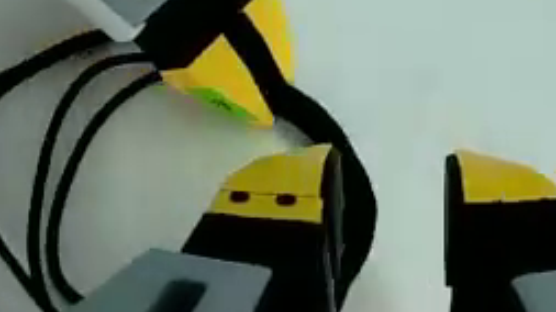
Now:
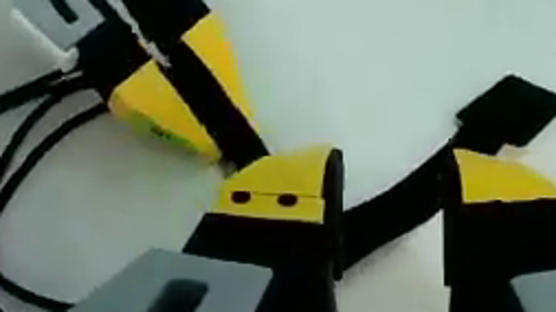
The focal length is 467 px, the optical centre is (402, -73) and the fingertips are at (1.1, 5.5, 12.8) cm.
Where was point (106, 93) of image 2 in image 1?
[164, 66]
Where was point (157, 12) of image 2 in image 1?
out of view
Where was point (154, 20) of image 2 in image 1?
out of view
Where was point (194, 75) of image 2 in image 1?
[253, 48]
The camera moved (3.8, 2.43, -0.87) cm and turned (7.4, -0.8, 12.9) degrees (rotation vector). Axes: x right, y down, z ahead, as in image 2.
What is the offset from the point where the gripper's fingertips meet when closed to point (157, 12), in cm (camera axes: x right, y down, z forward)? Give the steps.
Same point in image 1: out of view, so can't triangulate
Depth ≈ 16.7 cm
Right of the camera ≈ -9.9 cm
Down from the camera ≈ 3.4 cm
Offset = (right, down, depth) - fingertips = (-9.9, 3.4, 16.7) - (1.1, 5.5, 12.8) = (-11.0, -2.1, 3.9) cm
Would closing now pinch that exact spot? no
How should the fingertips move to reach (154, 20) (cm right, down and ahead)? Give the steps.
Same point in image 1: out of view, so can't triangulate
Depth ≈ 16.7 cm
Right of the camera ≈ -10.0 cm
Down from the camera ≈ 3.8 cm
Offset = (right, down, depth) - fingertips = (-10.0, 3.8, 16.7) - (1.1, 5.5, 12.8) = (-11.1, -1.7, 3.9) cm
Would closing now pinch that exact spot? no
